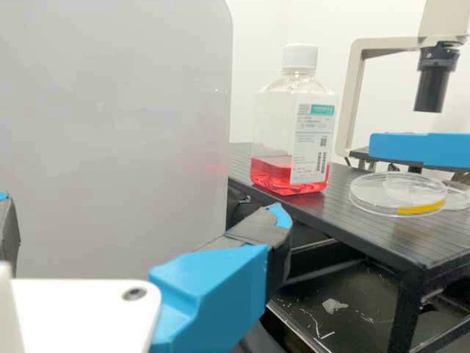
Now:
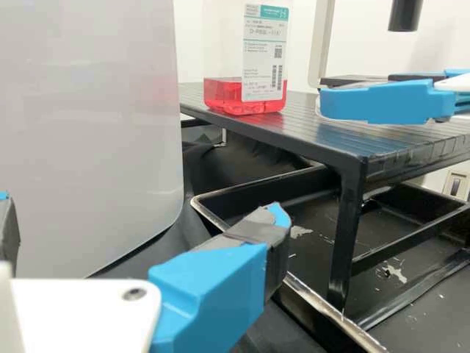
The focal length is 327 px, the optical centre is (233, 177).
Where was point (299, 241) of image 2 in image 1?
[336, 317]
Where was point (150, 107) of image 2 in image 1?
[205, 183]
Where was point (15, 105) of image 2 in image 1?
[105, 191]
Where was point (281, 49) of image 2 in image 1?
[326, 139]
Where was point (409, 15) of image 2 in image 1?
[434, 98]
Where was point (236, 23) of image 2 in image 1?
[288, 118]
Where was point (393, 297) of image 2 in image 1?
out of view
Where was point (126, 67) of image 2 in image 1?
[191, 152]
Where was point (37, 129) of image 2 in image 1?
[118, 211]
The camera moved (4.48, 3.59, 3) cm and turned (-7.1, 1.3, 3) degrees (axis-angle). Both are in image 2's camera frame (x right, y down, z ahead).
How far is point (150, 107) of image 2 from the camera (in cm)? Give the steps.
Same point in image 1: (205, 183)
Lens distortion: small
Corrected for the turn = (205, 183) rotated by (7.1, -1.3, -3) degrees = (197, 144)
Parallax in x = 197 − 150 = 47 px
Pixels from centre = 197 − 233 = -36 px
Depth = (focal length × move right − pixels from centre × move ahead) / parallax = (327 × 4.48 − (-36) × 3) / 47 = (1464.96 − (-108)) / 47 = 1572.96 / 47 = 33.5 cm
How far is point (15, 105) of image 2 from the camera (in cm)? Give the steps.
Same point in image 1: (105, 191)
Lens distortion: too large to triangulate
Estimated depth ≈ 24.2 cm
